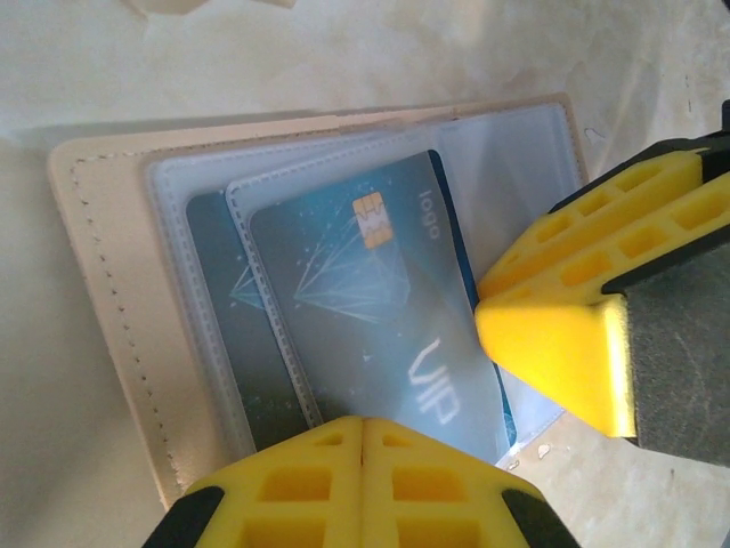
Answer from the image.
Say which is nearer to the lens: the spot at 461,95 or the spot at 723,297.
the spot at 723,297

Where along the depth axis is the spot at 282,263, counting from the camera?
9.4 centimetres

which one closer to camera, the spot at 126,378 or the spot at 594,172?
the spot at 126,378

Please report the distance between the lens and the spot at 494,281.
12.1 centimetres

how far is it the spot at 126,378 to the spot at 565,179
15.3 centimetres

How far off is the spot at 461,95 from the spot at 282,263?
8.3 centimetres

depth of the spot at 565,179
16.2 centimetres

